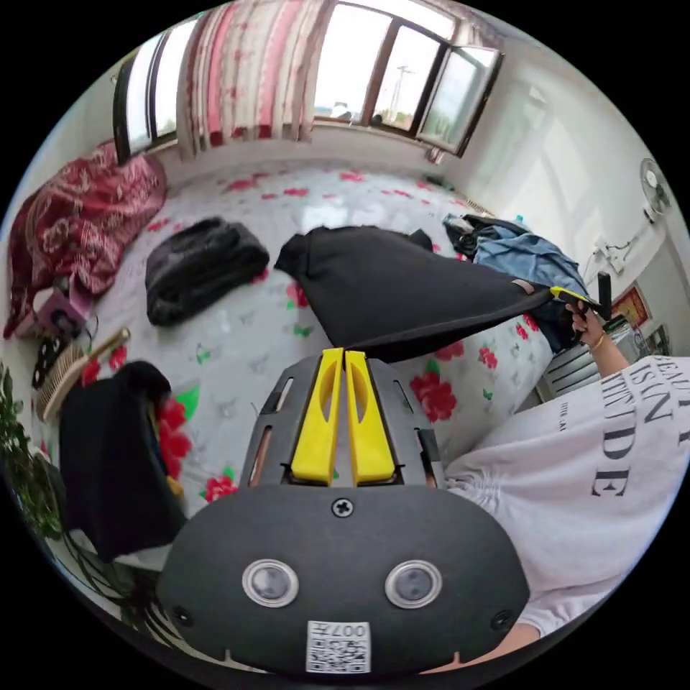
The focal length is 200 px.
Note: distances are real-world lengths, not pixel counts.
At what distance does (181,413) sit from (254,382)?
231 millimetres

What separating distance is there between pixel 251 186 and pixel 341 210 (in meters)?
0.831

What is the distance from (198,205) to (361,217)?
113.9 cm

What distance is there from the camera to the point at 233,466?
0.391 m

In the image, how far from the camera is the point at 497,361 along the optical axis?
26.87 inches

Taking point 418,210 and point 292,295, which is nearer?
point 292,295

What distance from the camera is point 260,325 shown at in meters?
0.587

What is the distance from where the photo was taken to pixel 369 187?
142.7 cm

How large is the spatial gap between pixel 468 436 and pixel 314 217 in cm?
124.4

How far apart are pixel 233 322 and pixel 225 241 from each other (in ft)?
0.937

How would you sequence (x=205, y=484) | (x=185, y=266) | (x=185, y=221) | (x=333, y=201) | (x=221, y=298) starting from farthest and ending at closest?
1. (x=333, y=201)
2. (x=185, y=221)
3. (x=221, y=298)
4. (x=185, y=266)
5. (x=205, y=484)

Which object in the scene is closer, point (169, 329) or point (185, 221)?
point (169, 329)

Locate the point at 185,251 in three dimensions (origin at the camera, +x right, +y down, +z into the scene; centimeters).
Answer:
(-55.5, -34.4, 50.6)

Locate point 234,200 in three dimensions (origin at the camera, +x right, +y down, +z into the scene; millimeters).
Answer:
(-759, -1009, 1000)

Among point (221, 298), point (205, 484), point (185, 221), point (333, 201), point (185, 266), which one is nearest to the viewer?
point (205, 484)

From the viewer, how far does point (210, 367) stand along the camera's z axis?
0.494 meters

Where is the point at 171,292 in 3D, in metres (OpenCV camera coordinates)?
(-0.548, -0.185, 0.467)

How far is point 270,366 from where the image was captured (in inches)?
20.91

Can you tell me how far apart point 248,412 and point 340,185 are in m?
1.770

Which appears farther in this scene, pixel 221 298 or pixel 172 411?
pixel 221 298

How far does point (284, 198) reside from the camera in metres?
1.076

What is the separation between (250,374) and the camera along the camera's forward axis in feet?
1.676

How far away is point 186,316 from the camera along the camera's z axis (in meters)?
0.540
